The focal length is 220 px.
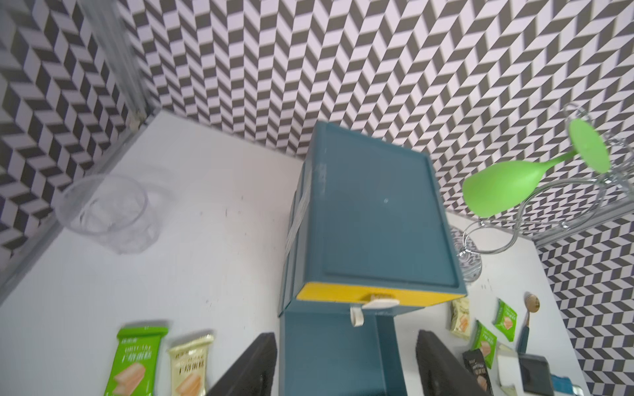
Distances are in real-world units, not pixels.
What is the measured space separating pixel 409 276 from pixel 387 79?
347 mm

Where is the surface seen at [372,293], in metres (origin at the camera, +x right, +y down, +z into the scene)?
(0.046, 0.086, 0.236)

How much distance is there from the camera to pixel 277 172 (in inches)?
20.67

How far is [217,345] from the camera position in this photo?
0.33m

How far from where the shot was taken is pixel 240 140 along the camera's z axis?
1.737ft

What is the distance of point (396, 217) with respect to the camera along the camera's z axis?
0.27 metres

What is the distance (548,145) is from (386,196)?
0.48 meters

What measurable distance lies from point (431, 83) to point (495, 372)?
56.9cm

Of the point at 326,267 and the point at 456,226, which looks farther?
the point at 456,226

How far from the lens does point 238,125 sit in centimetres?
52.9

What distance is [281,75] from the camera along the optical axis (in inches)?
16.93

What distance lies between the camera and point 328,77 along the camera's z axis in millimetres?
425

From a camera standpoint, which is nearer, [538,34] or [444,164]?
[538,34]

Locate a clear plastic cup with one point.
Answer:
[103, 213]

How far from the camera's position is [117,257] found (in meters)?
0.34

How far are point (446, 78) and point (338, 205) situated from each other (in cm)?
34.0

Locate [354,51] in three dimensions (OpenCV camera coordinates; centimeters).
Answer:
(4.3, -25.5, 38.6)

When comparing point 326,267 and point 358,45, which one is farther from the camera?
point 358,45
